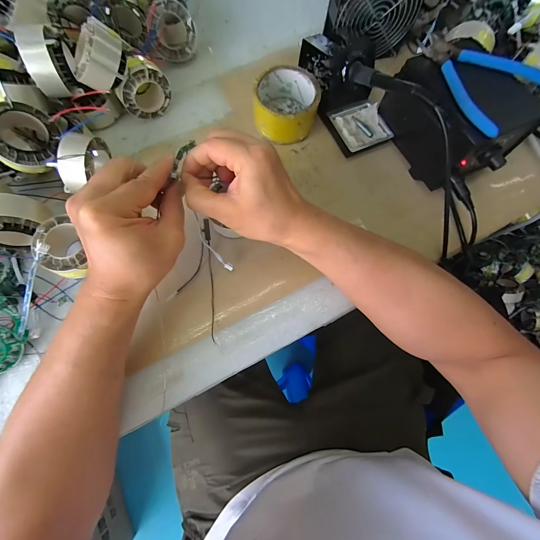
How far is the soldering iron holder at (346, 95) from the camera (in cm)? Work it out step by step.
Opposite edges: (318, 33), (365, 150)
Actual size ~ 16.8 cm
Size in the image = sqrt((365 - 318)**2 + (150 - 33)**2) = 126 px
Focal length ~ 260 px
Depth = focal length * actual size / size in the image = 260 * 16.8 / 126 = 34.7 cm
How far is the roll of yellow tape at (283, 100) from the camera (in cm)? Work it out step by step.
Opposite edges: (287, 65), (287, 144)
Actual size ~ 10.7 cm
Size in the image = 144 - 65 = 79 px
Depth = focal length * actual size / size in the image = 260 * 10.7 / 79 = 35.2 cm
